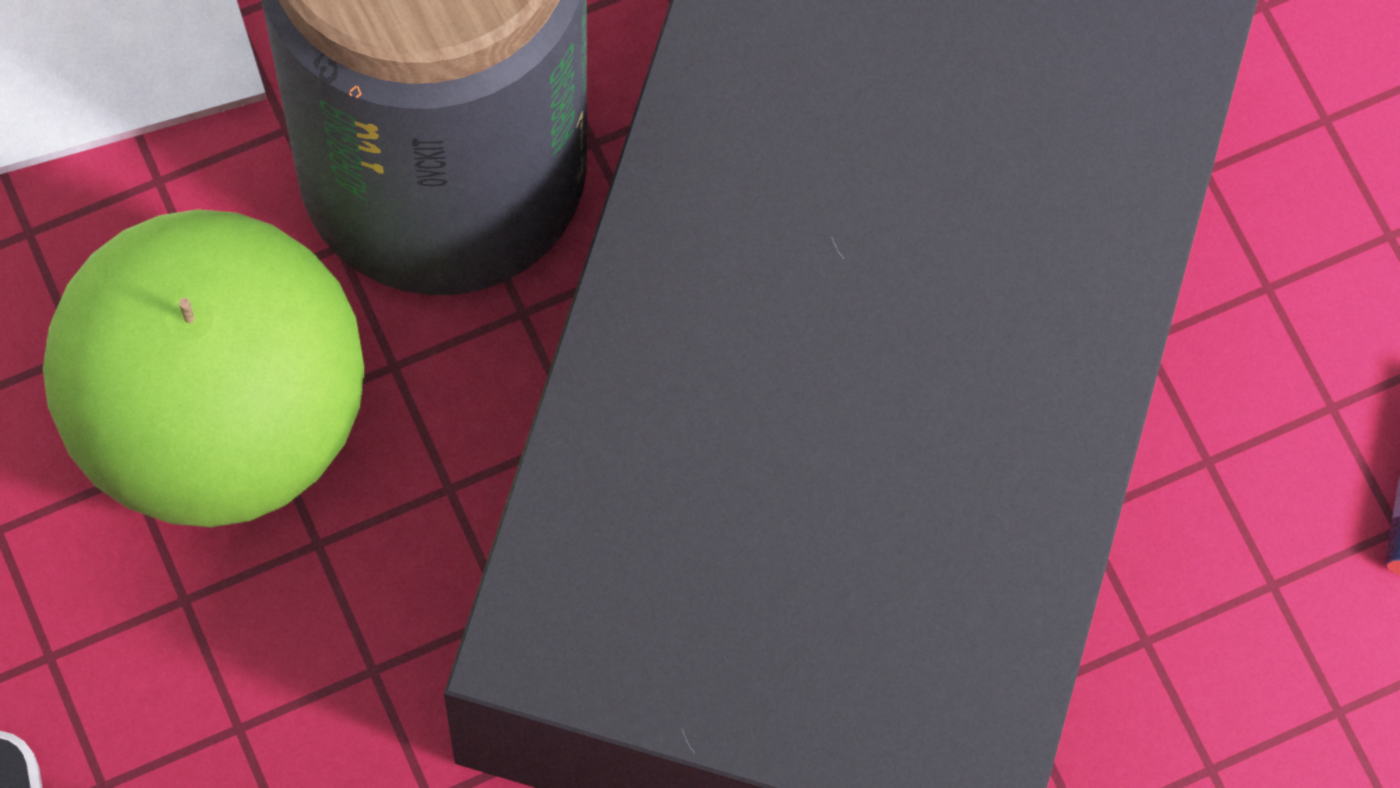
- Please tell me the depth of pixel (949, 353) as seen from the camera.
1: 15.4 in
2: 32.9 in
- 2: 32.9 in
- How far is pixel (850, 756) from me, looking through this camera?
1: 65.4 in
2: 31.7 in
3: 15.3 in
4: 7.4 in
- 2: 31.7 in
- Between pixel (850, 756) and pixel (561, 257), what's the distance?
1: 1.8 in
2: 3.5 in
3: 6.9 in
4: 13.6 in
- 3: 6.9 in
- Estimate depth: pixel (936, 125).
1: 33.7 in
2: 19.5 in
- 1: 33.7 in
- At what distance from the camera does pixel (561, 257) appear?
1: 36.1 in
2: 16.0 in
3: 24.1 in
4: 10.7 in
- 1: 36.1 in
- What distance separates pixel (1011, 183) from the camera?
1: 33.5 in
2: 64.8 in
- 1: 33.5 in
